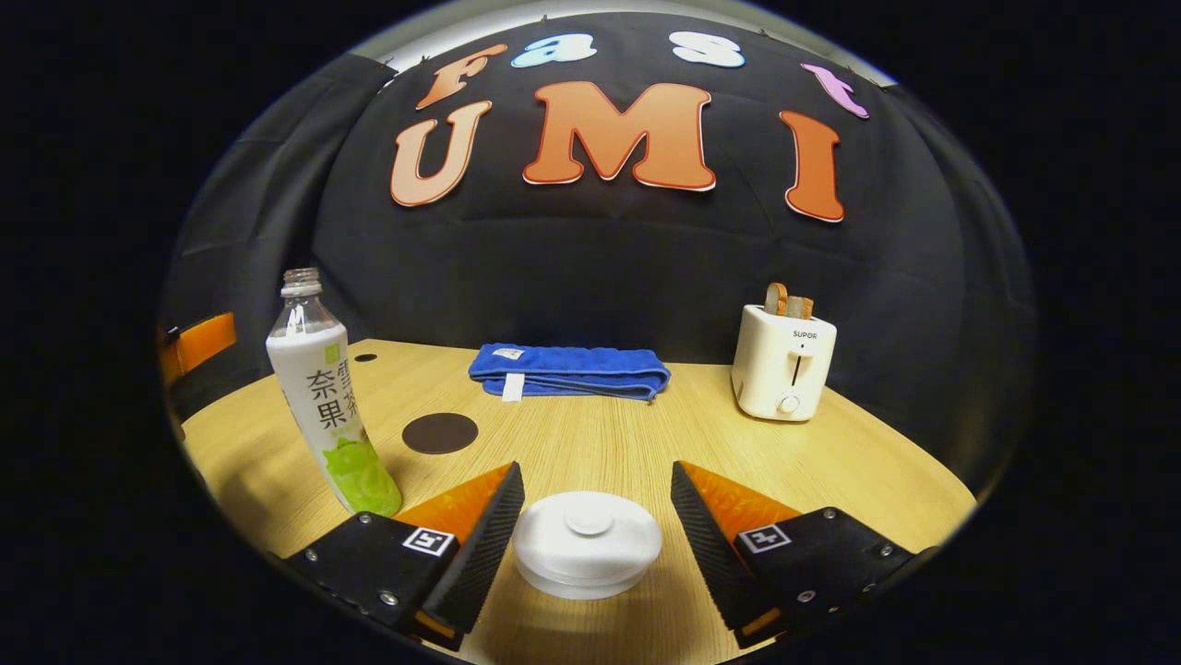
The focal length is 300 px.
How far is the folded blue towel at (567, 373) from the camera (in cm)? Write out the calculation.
Real span ≈ 37.2 cm
Edges: (468, 370), (670, 377)
Apparent span = √((670 − 468)² + (377 − 370)²) = 202 px
Distance = focal length × real span / apparent span = 300 × 37.2 / 202 = 55.2 cm
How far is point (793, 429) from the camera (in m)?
0.345
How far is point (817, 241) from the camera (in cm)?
49.0
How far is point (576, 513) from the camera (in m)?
0.136
